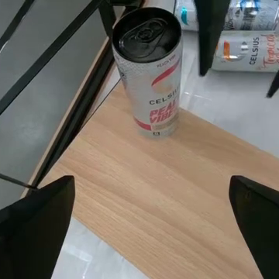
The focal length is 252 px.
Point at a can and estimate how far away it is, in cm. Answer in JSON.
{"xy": [149, 70], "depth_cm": 19.1}
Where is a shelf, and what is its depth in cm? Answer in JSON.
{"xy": [187, 194], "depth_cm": 29.5}
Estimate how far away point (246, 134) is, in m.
0.36
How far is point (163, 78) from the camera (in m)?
0.20
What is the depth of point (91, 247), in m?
0.34
